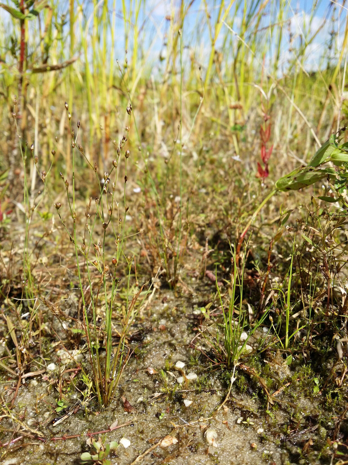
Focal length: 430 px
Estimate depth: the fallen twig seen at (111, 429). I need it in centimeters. About 23.5 cm
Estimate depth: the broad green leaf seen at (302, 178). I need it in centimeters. About 26.3 cm
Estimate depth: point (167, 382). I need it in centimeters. About 25.9 cm
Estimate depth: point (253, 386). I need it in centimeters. About 25.3 cm
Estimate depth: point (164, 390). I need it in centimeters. About 25.4 cm
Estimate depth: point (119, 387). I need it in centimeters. About 26.0 cm
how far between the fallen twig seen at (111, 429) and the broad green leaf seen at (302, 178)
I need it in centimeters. About 18.1 cm
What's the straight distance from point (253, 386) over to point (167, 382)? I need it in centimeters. About 5.1 cm
